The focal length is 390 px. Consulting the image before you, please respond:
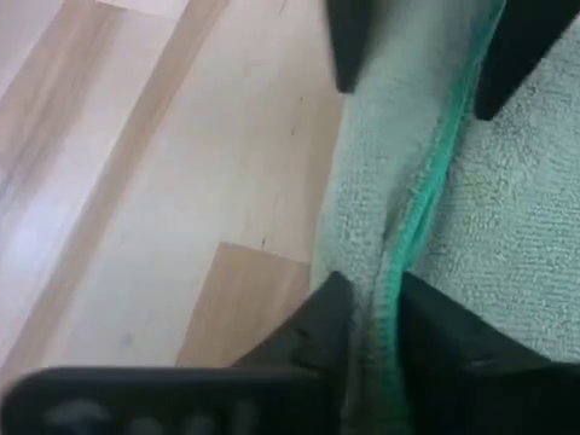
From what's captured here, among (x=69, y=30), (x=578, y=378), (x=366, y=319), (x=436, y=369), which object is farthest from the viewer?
(x=69, y=30)

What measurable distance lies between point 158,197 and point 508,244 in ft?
0.34

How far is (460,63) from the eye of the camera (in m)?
0.12

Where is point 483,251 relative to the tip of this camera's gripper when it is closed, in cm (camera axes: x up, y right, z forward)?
(0.9, 3.5, 0.2)

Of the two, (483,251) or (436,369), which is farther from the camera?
(483,251)

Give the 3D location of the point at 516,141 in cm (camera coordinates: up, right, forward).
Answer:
(2.4, 7.3, 11.9)

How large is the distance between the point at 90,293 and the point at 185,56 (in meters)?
0.08

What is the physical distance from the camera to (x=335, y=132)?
4.79 inches

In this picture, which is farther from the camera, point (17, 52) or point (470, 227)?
point (17, 52)

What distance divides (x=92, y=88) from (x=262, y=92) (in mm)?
54

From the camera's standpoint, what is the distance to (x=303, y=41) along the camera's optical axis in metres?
0.13

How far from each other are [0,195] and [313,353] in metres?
0.11

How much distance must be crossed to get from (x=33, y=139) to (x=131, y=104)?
3.0cm

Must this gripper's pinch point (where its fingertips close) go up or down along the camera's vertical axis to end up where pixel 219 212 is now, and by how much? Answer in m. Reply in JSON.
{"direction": "up", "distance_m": 0.021}

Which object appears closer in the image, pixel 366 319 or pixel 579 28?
pixel 366 319

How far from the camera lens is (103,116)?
127 millimetres

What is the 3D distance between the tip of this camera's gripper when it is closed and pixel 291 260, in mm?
22

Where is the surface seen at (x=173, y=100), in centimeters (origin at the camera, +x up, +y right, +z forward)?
(3.7, -3.6, 12.7)

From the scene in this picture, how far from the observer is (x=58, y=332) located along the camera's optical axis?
0.11 m

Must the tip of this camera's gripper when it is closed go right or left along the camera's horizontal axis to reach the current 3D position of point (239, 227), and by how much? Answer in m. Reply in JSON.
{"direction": "left", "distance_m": 0.036}

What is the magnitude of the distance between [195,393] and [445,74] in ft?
0.41

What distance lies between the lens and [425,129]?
11.8cm

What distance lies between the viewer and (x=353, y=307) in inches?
3.61

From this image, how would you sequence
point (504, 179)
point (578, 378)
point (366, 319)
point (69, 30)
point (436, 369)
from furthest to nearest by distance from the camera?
point (69, 30) → point (504, 179) → point (366, 319) → point (436, 369) → point (578, 378)

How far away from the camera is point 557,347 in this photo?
0.10 meters

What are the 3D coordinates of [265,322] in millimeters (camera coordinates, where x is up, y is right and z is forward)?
(-28, -6, 106)

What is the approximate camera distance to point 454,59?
0.12 meters
